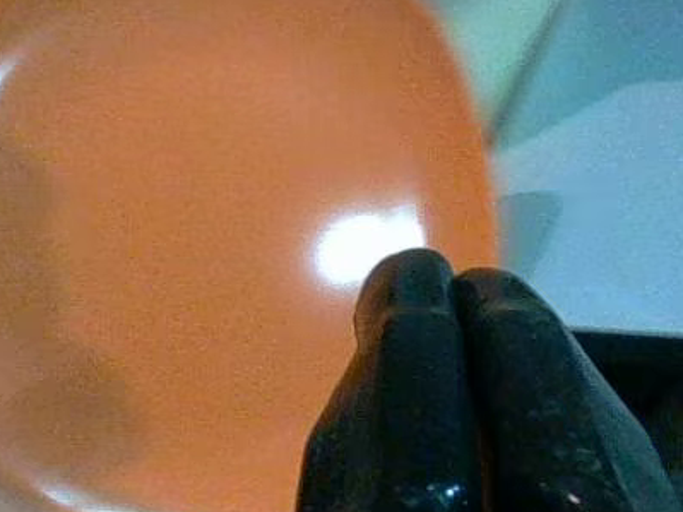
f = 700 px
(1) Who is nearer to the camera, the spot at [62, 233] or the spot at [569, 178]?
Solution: The spot at [62, 233]
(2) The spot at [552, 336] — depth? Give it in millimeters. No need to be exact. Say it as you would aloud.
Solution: Seventy-one millimetres
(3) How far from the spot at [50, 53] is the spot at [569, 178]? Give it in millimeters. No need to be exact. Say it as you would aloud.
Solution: Two hundred seventy-four millimetres
